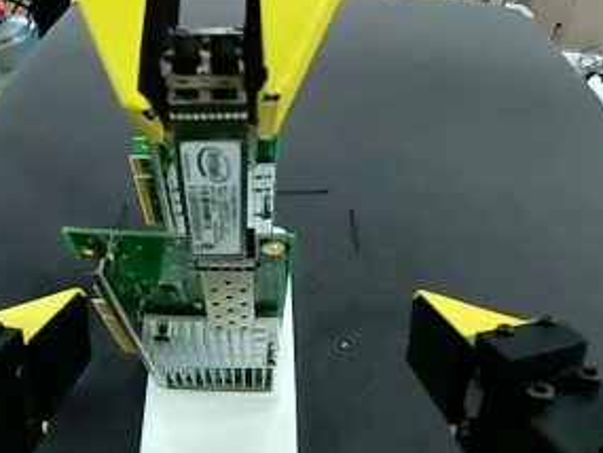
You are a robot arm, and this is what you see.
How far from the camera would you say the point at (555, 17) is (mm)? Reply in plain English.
Roughly 1594 mm from the viewpoint.
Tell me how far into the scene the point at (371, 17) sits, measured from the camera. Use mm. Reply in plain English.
I'd estimate 510 mm.
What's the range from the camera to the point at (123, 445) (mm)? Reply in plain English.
Around 208 mm.
